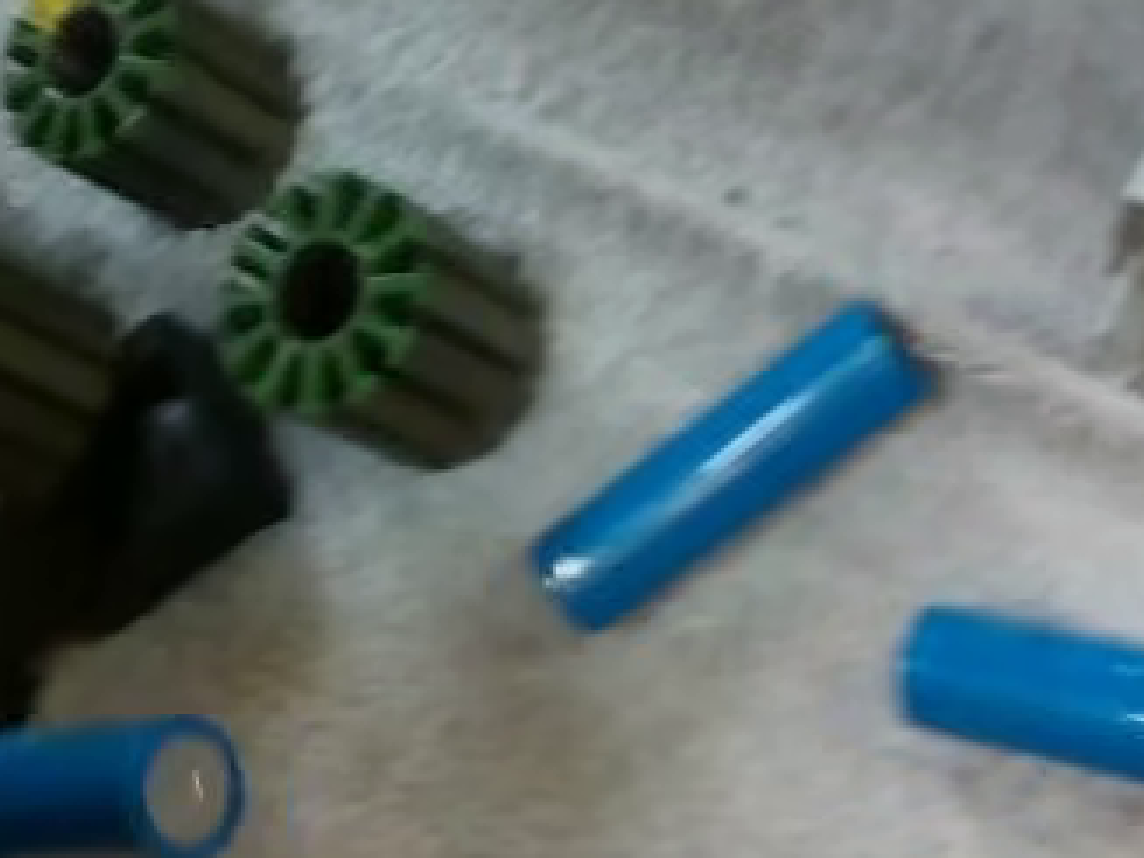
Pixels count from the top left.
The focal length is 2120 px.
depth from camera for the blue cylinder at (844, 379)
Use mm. About 311 millimeters
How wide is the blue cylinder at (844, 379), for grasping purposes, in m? About 0.018 meters
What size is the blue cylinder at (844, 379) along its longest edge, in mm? About 64 millimeters
